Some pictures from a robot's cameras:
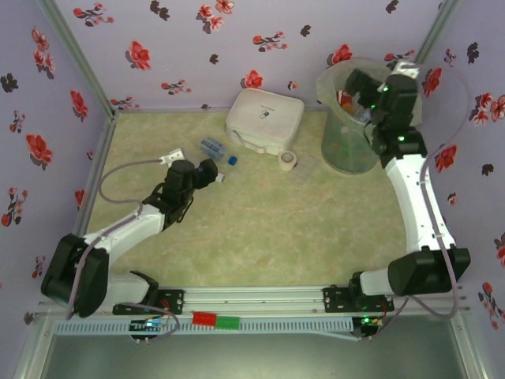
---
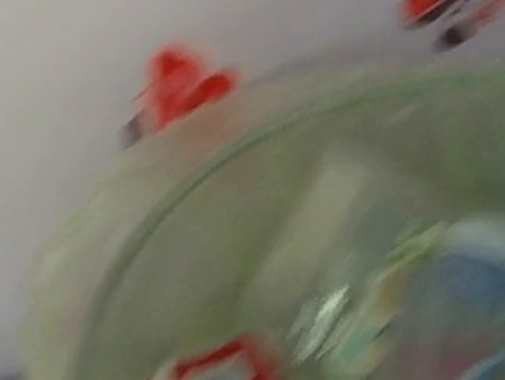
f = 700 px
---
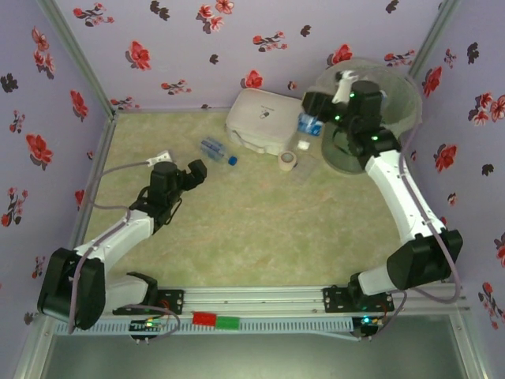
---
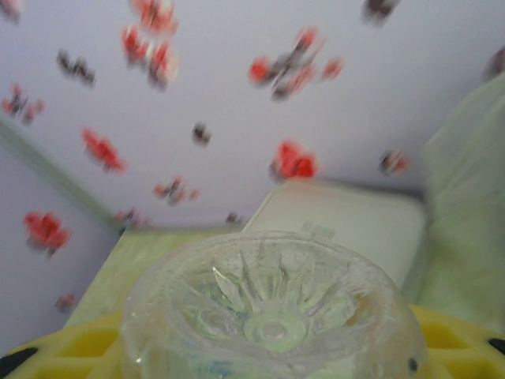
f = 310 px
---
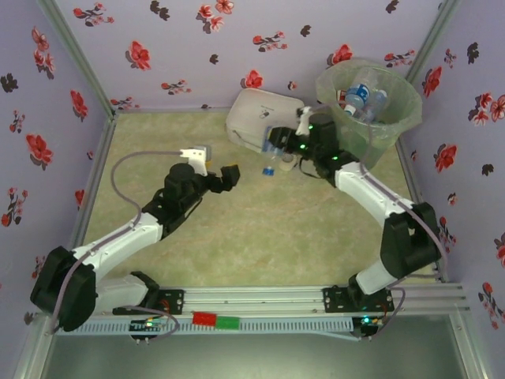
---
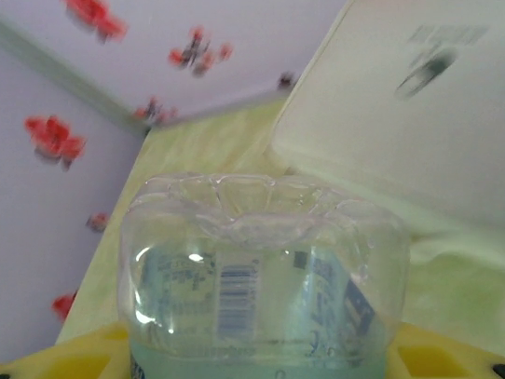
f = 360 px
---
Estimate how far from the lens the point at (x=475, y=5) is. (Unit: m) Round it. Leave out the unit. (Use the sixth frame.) 0.27
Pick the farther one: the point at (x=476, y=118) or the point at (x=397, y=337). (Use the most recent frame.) point at (x=476, y=118)
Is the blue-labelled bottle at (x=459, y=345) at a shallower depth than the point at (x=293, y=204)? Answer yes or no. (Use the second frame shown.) Yes
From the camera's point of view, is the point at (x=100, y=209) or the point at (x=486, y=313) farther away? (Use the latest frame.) point at (x=100, y=209)
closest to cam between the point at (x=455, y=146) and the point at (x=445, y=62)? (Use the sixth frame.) point at (x=455, y=146)
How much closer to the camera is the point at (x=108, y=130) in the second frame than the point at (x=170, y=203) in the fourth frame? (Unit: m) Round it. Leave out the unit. 0.28
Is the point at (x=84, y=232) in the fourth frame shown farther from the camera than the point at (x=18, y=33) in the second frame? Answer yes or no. Yes
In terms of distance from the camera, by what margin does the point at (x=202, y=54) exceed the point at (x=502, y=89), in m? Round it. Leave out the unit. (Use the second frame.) 0.13
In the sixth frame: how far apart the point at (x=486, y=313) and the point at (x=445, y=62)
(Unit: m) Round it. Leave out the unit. 0.18
